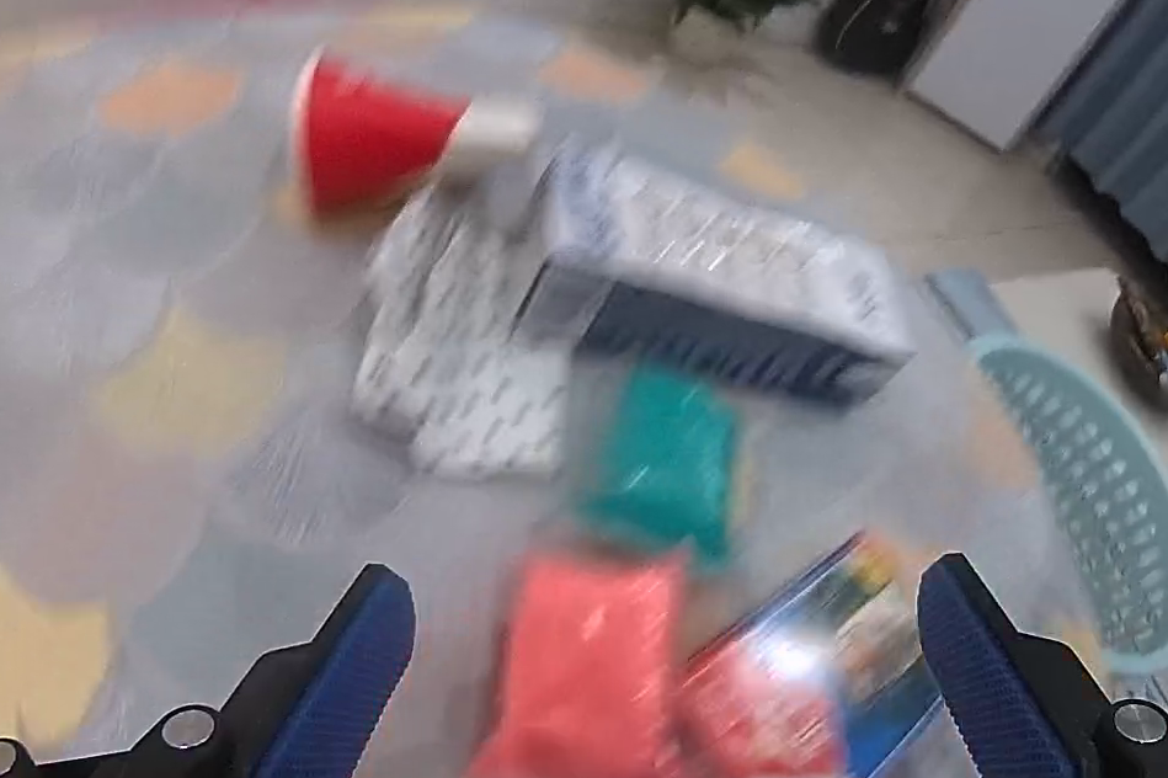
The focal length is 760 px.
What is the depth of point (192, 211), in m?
0.211
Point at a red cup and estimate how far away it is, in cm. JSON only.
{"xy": [368, 144], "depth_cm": 19.8}
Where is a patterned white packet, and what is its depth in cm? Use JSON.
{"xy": [460, 360], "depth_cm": 21.2}
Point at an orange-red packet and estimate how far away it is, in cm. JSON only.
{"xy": [590, 692], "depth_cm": 15.4}
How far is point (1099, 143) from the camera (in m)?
2.427
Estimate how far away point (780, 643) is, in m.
0.191
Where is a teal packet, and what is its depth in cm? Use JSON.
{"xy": [670, 464], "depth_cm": 20.2}
